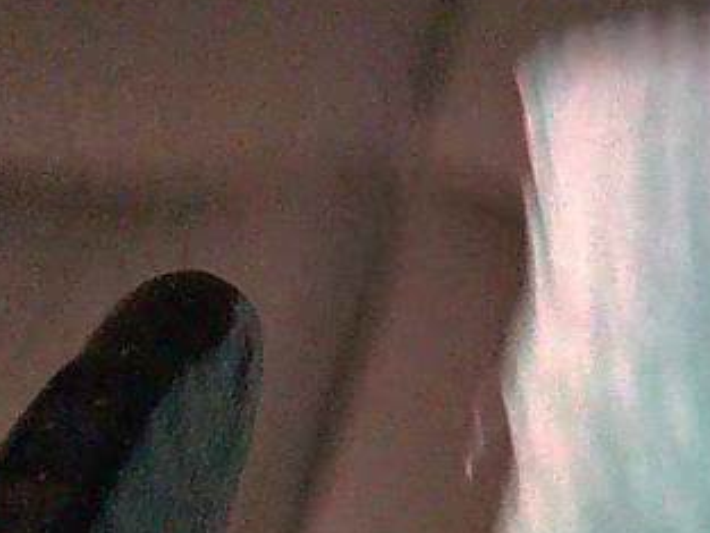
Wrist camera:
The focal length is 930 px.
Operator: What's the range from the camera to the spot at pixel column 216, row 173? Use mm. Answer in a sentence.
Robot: The spot at pixel column 216, row 173 has a depth from the camera of 435 mm.
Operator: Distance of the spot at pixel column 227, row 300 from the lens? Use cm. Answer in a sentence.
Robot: Seen from the camera, the spot at pixel column 227, row 300 lies at a depth of 10.0 cm.
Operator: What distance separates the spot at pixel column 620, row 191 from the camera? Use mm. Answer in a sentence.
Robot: From the viewpoint of this photo, the spot at pixel column 620, row 191 is 284 mm away.
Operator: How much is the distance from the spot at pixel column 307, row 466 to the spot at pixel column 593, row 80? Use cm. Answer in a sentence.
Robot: Between the spot at pixel column 307, row 466 and the spot at pixel column 593, row 80, the distance is 17.3 cm.
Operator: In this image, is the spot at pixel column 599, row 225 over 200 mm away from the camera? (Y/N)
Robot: Y.
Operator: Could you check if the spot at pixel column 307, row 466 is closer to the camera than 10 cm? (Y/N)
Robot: N.
